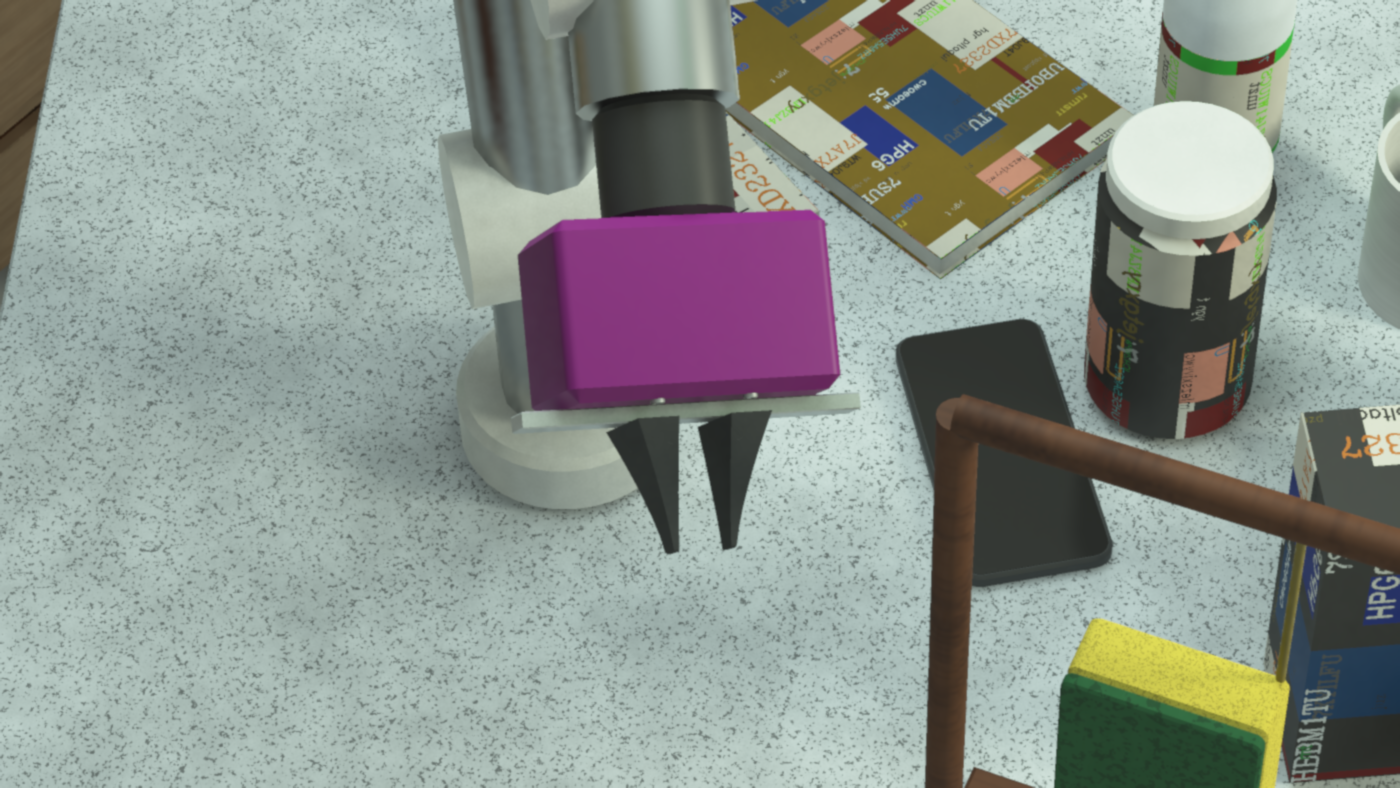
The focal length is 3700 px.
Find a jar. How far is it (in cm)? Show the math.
Pixel: (1179, 269)
Endpoints: (1092, 263), (1266, 277)
Size in pixels = sqrt((1266 - 1092)**2 + (277 - 263)**2) = 175 px
Actual size ~ 7.5 cm
Distance = focal length * actual size / size in pixels = 3700 * 7.5 / 175 = 158.6 cm
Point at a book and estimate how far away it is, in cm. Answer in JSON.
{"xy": [918, 115], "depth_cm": 179.3}
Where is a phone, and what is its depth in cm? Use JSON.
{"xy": [1011, 489], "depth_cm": 165.2}
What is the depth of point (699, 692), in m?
1.60
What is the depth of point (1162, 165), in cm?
158.3
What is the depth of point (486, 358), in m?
1.68
